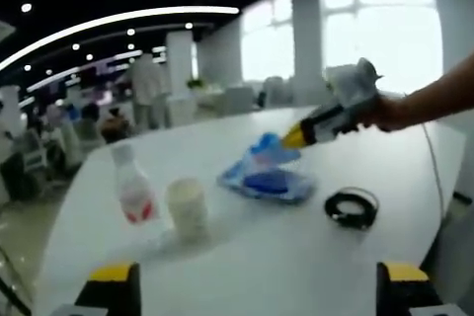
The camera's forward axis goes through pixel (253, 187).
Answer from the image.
What is the camera-relative position of the white paper cup, in cm, with the axes x right, y down, z forward?
(-10.5, 2.6, 30.0)
quick one: x, y, z of the bottle from the camera in cm? axes x right, y down, z forward.
(-16.4, 2.4, 25.4)
Where would the blue-and-pink tissue pack be in the camera's coordinate system (x right, y down, z forward)? Give x, y, z in cm.
(0.9, -0.1, 48.3)
